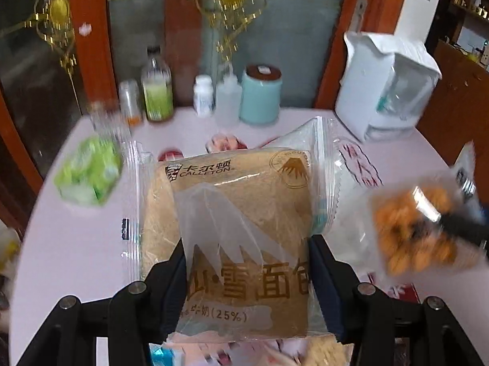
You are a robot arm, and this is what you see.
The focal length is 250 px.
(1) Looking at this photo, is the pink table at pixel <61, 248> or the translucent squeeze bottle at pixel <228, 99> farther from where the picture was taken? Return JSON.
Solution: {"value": "translucent squeeze bottle"}
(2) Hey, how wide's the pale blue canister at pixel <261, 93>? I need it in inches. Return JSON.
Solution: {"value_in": 3.7}
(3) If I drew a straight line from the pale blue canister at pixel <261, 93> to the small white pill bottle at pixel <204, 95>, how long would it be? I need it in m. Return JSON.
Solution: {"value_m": 0.137}
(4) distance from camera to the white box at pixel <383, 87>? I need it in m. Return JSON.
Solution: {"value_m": 0.486}
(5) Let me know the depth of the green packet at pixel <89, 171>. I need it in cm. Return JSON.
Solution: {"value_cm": 39.7}
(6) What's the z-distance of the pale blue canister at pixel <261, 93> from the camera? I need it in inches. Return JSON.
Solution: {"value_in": 21.6}
